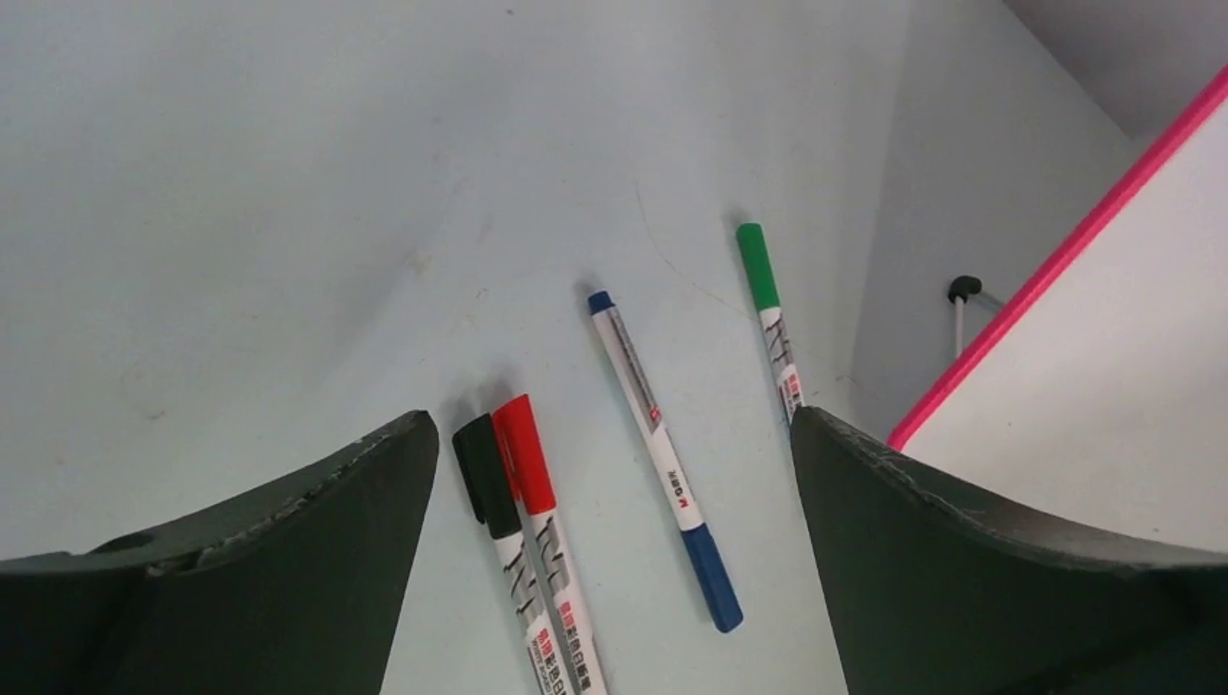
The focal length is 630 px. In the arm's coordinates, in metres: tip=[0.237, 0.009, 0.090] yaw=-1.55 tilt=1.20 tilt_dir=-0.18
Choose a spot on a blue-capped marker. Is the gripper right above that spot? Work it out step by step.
Blue-capped marker: pixel (697, 536)
Going straight down, the gripper lands at: (513, 459)
Gap right in the image ≈ 0.075 m
Gap up in the image ≈ -0.028 m
Image right, in the arm's axes = (cos(yaw), sin(yaw)) = (cos(-1.55), sin(-1.55)) = (0.021, -1.000)
Image up, in the arm's axes = (-sin(yaw), cos(yaw)) = (1.000, 0.021)
Move = gap right · image right + gap up · image up = 0.075 · (0.021, -1.000) + (-0.028) · (1.000, 0.021) = (-0.026, -0.076) m
Target = tip + move = (0.237, 0.009) + (-0.026, -0.076) = (0.211, -0.067) m
Distance to move = √((-0.026)² + (-0.076)²) = 0.080 m
Lined up (within 0.02 m)? 0.080 ≥ 0.02, so no
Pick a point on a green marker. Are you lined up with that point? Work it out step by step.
Green marker: pixel (752, 245)
Going straight down, the gripper lands at: (513, 459)
Gap right in the image ≈ 0.111 m
Gap up in the image ≈ 0.104 m
Image right, in the arm's axes = (cos(yaw), sin(yaw)) = (cos(-1.55), sin(-1.55)) = (0.021, -1.000)
Image up, in the arm's axes = (-sin(yaw), cos(yaw)) = (1.000, 0.021)
Move = gap right · image right + gap up · image up = 0.111 · (0.021, -1.000) + 0.104 · (1.000, 0.021) = (0.106, -0.109) m
Target = tip + move = (0.237, 0.009) + (0.106, -0.109) = (0.343, -0.100) m
Distance to move = √(0.106² + (-0.109)²) = 0.152 m
Lined up (within 0.02 m)? 0.152 ≥ 0.02, so no
